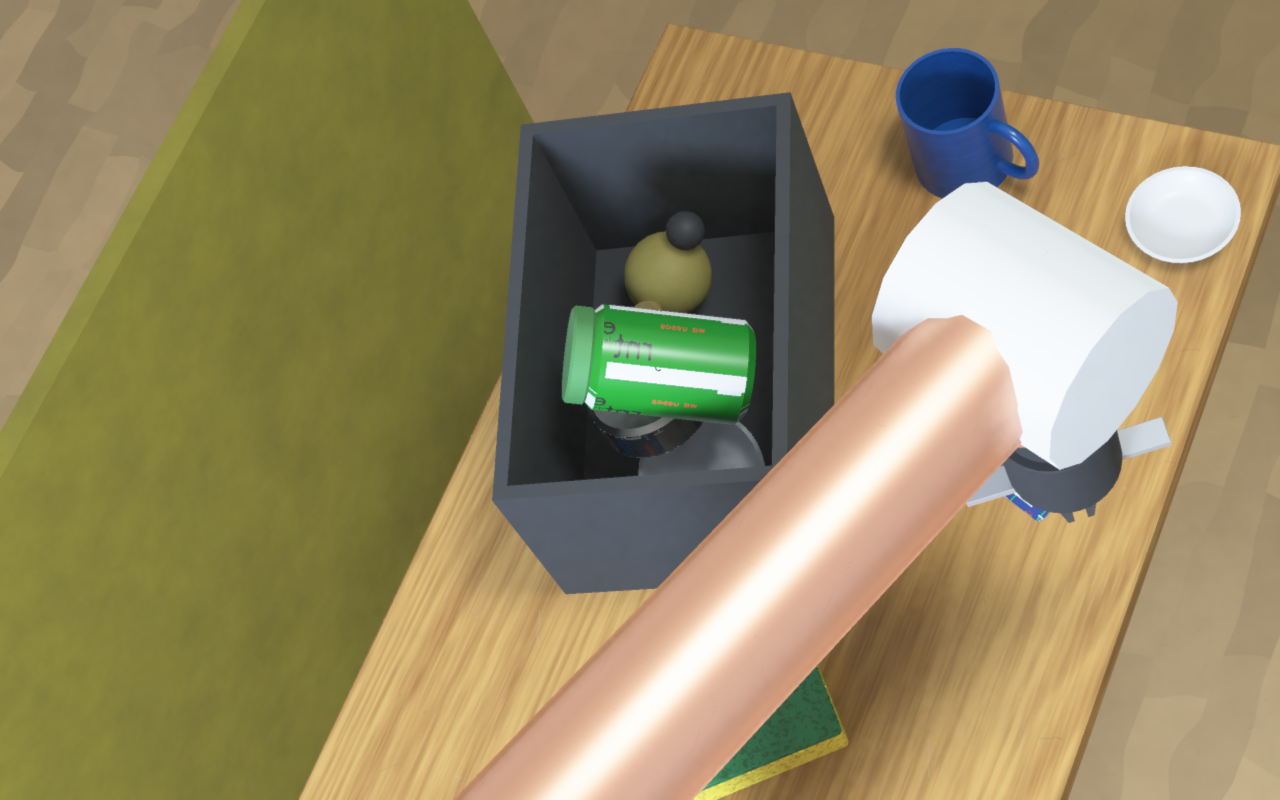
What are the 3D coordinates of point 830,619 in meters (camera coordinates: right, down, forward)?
(0.091, 0.105, 1.030)

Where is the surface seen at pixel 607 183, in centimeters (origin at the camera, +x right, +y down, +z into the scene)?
(-2.4, -16.2, 162.2)

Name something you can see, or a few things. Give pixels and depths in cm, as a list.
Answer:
- ball [667,275]: 161.0 cm

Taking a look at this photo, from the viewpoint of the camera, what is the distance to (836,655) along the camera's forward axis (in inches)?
59.39

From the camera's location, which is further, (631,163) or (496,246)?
(496,246)

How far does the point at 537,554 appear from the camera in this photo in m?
1.52

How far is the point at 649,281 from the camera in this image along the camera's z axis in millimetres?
1613

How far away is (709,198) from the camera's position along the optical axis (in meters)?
1.64

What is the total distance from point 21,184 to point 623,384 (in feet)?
6.18

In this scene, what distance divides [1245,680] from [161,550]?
1.20 metres

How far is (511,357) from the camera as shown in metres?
1.49

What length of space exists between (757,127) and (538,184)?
0.16 m

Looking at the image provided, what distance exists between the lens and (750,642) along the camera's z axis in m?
1.01

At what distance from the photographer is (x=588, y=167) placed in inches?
63.14

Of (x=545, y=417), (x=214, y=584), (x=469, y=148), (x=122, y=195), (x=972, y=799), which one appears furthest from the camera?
(x=122, y=195)

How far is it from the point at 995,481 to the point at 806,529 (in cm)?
28.5

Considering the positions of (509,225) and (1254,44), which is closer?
(509,225)

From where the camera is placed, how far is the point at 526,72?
2.94m
